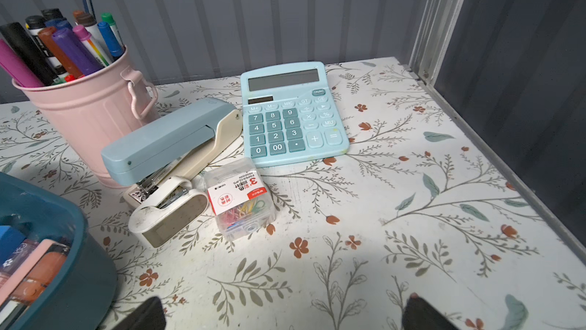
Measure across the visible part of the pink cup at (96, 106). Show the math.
Physical size ~ 9.3 cm
Opposite edges: (63, 137), (137, 70)
Size in pixels = sqrt((137 - 63)**2 + (137 - 70)**2) = 100 px
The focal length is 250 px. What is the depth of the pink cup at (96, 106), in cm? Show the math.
Distance from the camera = focal length * physical size / size in pixels = 250 * 9.3 / 100 = 23.2 cm
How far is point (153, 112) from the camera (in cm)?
27.4
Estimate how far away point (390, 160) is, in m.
0.27
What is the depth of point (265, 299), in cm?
18.6
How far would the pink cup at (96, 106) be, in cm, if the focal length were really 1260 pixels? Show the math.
Distance from the camera = focal length * physical size / size in pixels = 1260 * 9.3 / 100 = 117.2 cm
